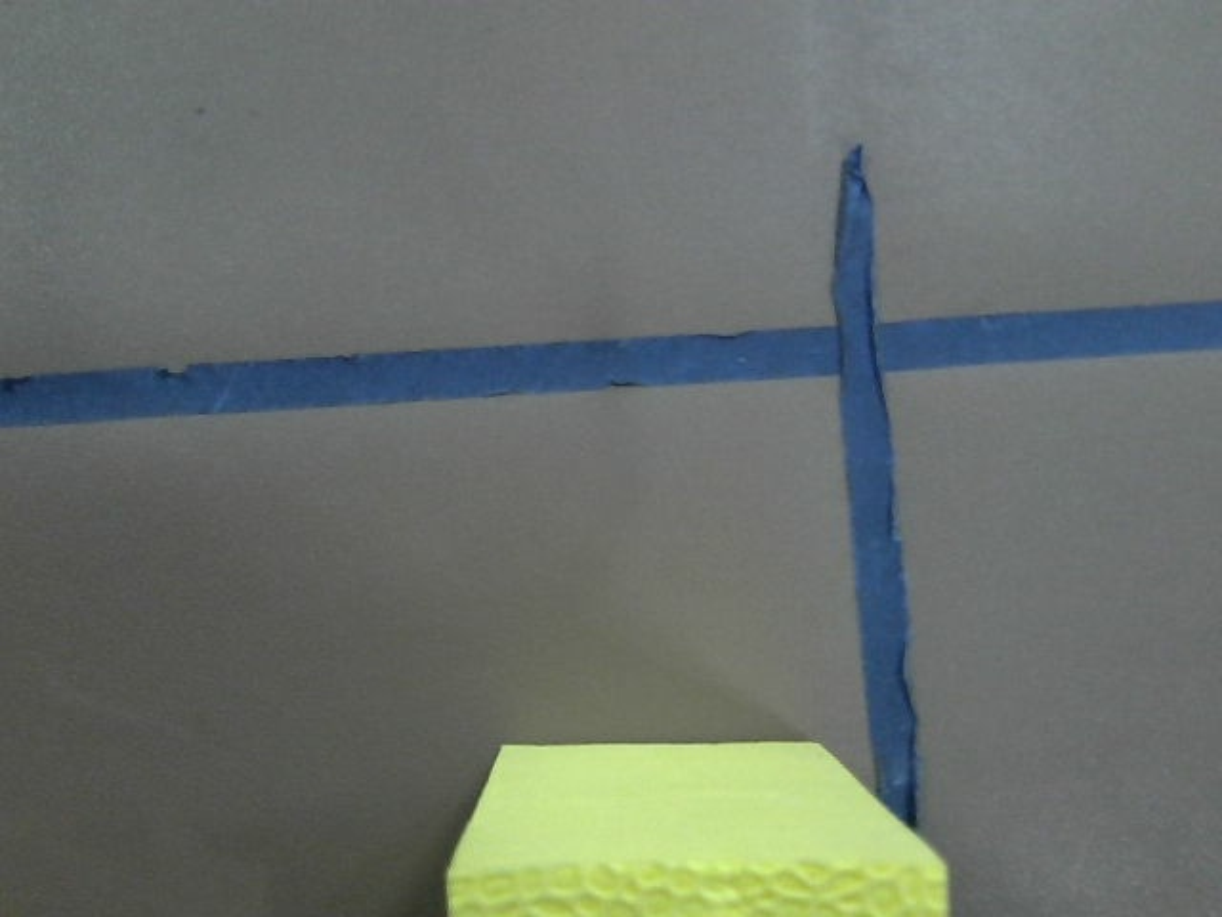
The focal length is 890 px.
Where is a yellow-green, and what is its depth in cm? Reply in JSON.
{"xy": [745, 830], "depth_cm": 12.3}
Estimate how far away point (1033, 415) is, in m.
0.18
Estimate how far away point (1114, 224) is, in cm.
18.2
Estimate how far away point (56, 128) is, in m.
0.17
